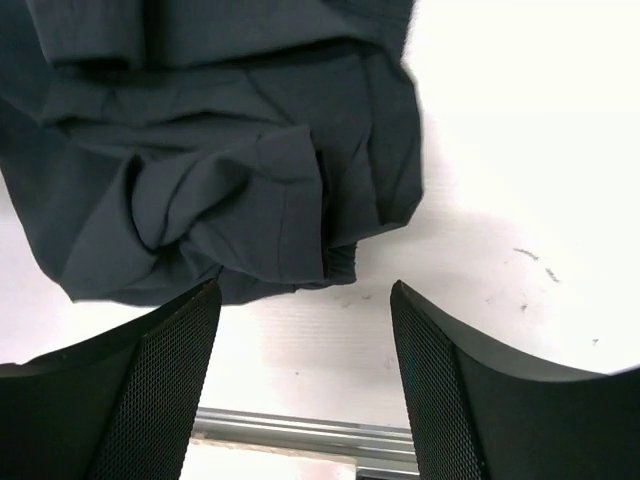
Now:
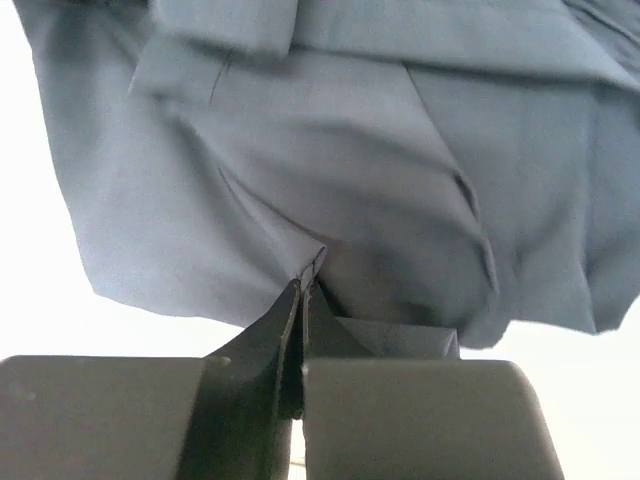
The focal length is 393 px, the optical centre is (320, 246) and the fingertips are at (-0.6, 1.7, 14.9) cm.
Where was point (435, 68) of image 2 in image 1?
[255, 62]
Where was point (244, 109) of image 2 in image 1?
[132, 118]
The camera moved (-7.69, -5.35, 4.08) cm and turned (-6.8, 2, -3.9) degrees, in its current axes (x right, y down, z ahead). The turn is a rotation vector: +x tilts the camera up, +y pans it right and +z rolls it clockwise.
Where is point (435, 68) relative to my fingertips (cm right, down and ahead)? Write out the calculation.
Match in image 1: (255, 62)
Lens distortion: small
Without the rotation = (255, 62) rotated by (6.8, -2, 3.9) degrees = (251, -5)
Shift in x = 251 - 435 = -184 px
Pixels from centre = 251 - 320 = -69 px
Depth = (focal length * move right - pixels from centre * move ahead) / shift = (393 * (-7.69) - (-69) * 4.08) / (-184) = (-3022.17 - (-281.52)) / (-184) = -2740.65 / (-184) = 14.9 cm
Right of the camera = (x - centre x) * depth / focal length = (435 - 320) * 14.9 / 393 = 4.4 cm
Down from the camera = (y - centre y) * depth / focal length = (68 - 246) * 14.9 / 393 = -6.7 cm
From the fingertips = (right, down, depth) - fingertips = (4.4, -6.7, 14.9) - (-0.6, 1.7, 14.9) = (5.0, -8.4, 0.0) cm
Between the fingers? no
